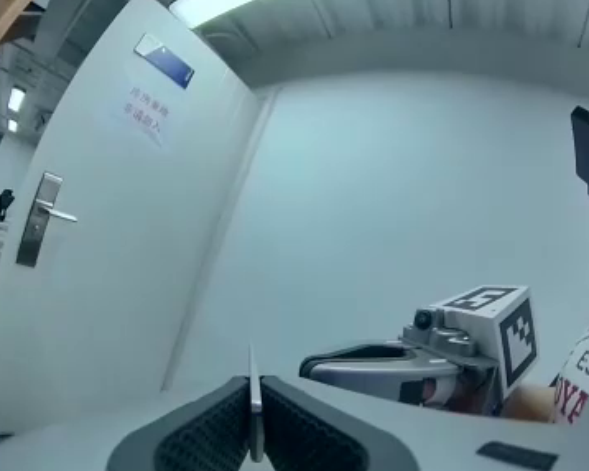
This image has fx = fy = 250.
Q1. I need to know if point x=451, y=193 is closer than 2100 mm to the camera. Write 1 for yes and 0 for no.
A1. 1

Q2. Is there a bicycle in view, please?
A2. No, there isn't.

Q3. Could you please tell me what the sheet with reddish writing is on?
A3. The sheet with reddish writing is on the white door.

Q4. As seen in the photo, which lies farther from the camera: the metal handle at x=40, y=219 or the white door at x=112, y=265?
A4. white door

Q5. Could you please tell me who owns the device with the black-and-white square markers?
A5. Sorry, the photo can't show that.

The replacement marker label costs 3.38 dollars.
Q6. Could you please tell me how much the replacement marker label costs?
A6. The replacement marker label costs 3.38 dollars.

